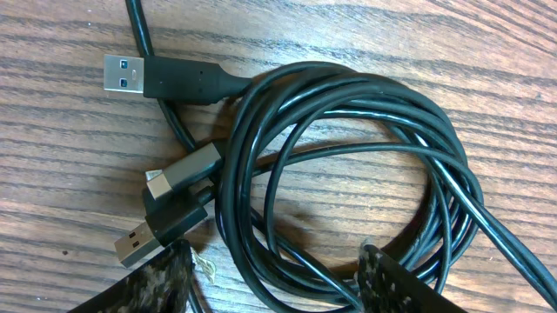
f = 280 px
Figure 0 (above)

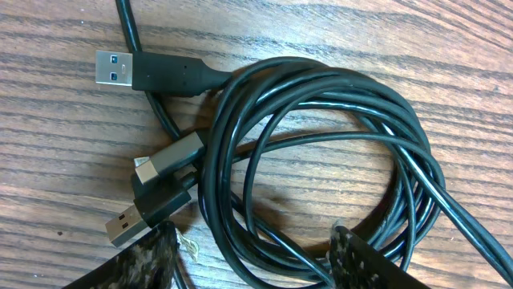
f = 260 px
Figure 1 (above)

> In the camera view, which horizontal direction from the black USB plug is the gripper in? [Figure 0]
Right
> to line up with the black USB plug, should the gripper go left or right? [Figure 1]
Left
